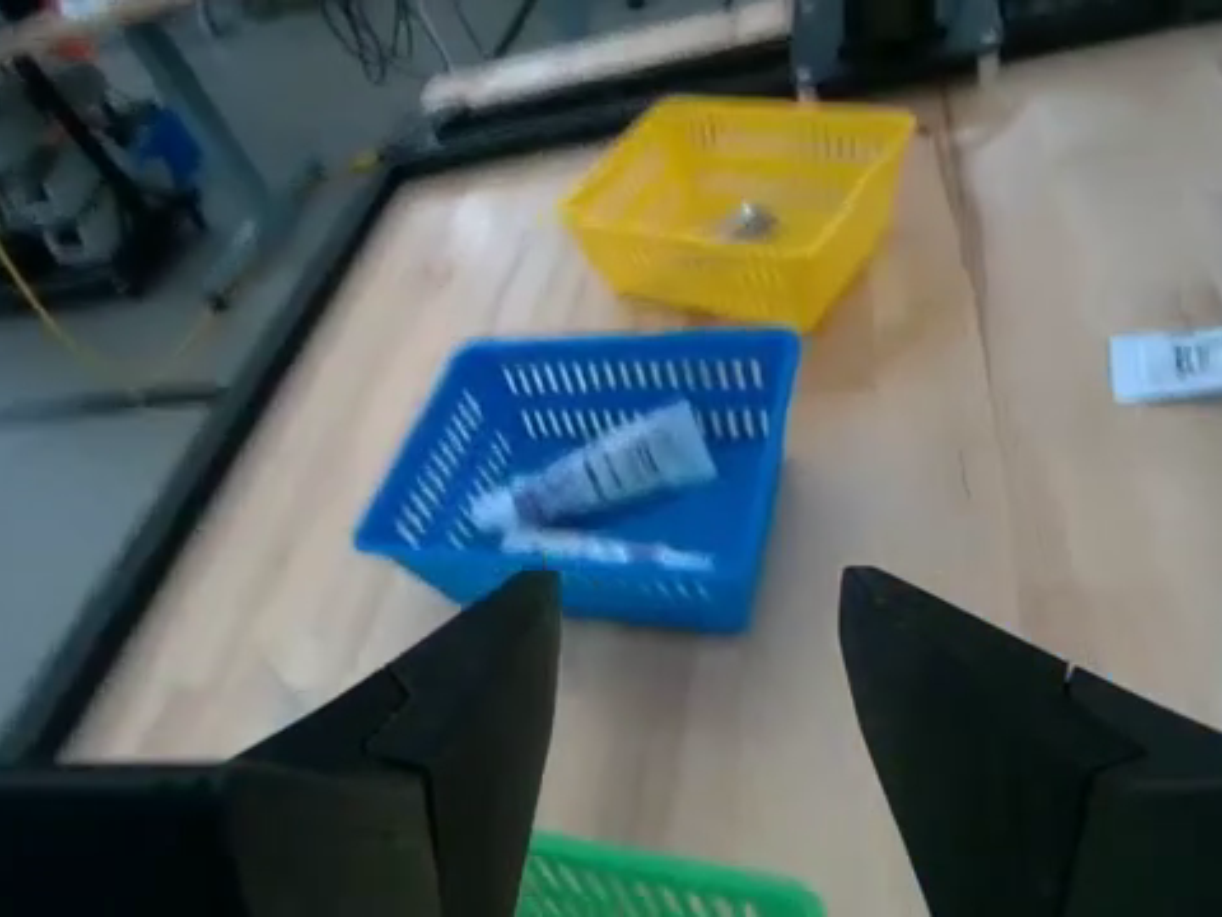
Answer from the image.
### More than 0.09 meters wide: is that true of the yellow bin at x=716, y=161?
yep

### If I drew a straight line from the yellow bin at x=716, y=161 to the blue bin at x=530, y=396, how long would it be, in m? Round it. Answer in a sentence.
The distance separating the yellow bin at x=716, y=161 and the blue bin at x=530, y=396 is roughly 0.19 meters.

### what is distance of the white tube at x=642, y=459 to the camera
(Unit: m) Round it. Answer in a sentence.
The white tube at x=642, y=459 lies at roughly 0.34 meters from the camera.

### For this photo, is the yellow bin at x=716, y=161 or the blue bin at x=530, y=396 closer to the camera? Answer in a sentence.
For the yellow bin at x=716, y=161 versus the blue bin at x=530, y=396, closer to the camera is the blue bin.

